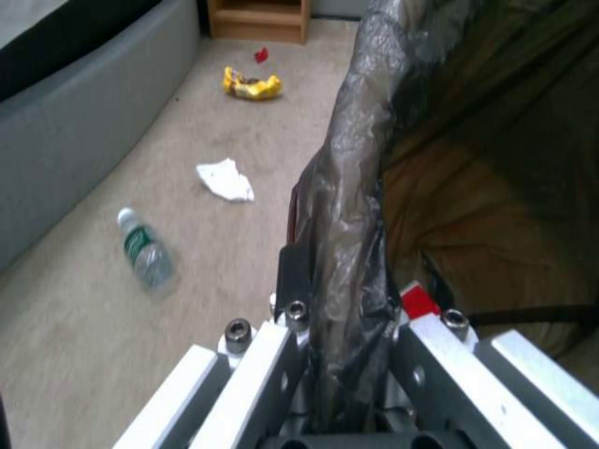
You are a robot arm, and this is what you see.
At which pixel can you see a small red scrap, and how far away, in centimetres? 261,55, 110.5 cm
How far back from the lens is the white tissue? 65.2 cm from the camera.
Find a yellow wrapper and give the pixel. 251,85
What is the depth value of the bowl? I can't tell, because I don't see any bowl.
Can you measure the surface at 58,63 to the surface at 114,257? Just about 29.9 cm.
